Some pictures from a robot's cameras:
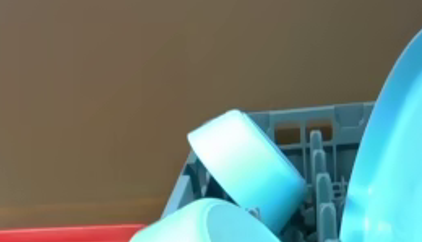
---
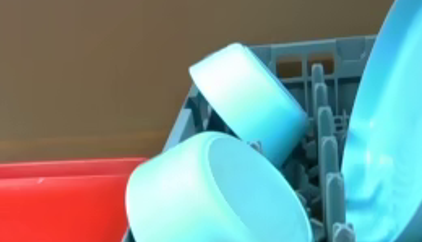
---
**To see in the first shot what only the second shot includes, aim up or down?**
Down

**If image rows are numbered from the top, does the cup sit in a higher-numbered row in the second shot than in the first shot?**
No

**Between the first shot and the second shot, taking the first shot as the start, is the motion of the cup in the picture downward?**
No

